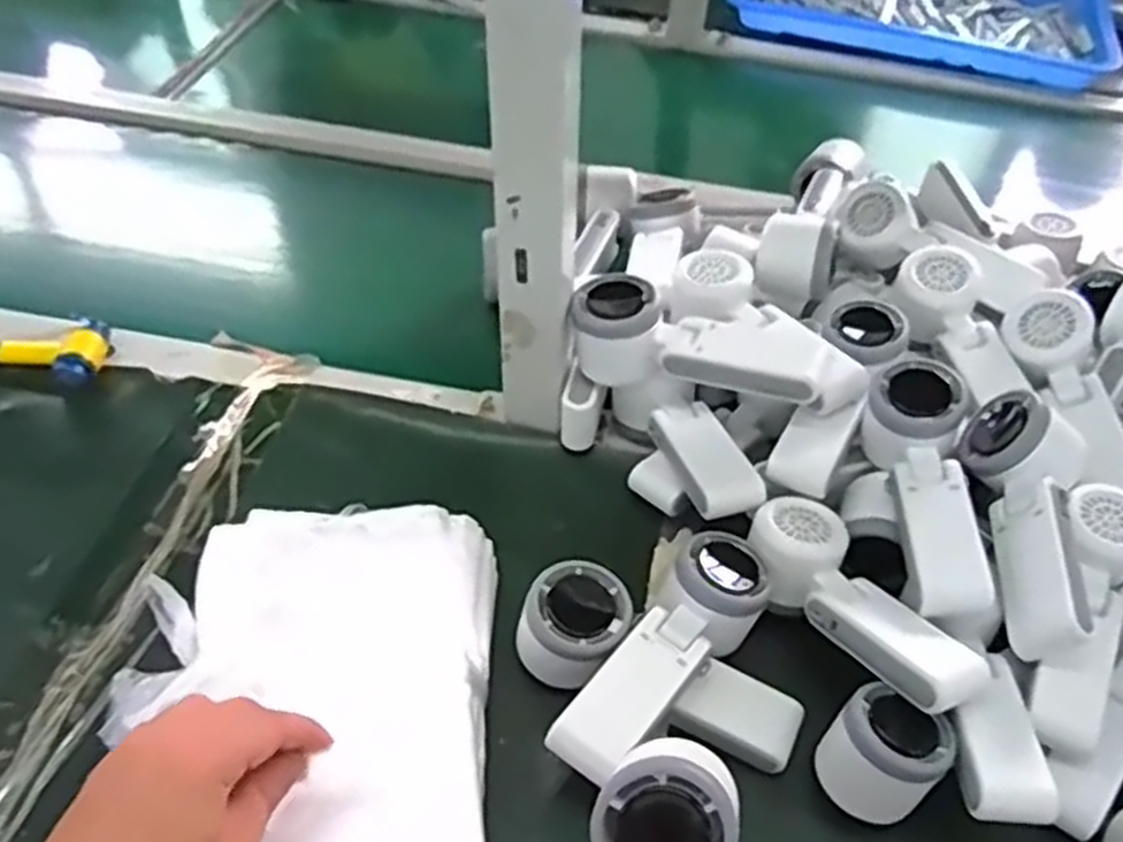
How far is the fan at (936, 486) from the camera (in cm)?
53.2
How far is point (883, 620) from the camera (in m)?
0.493
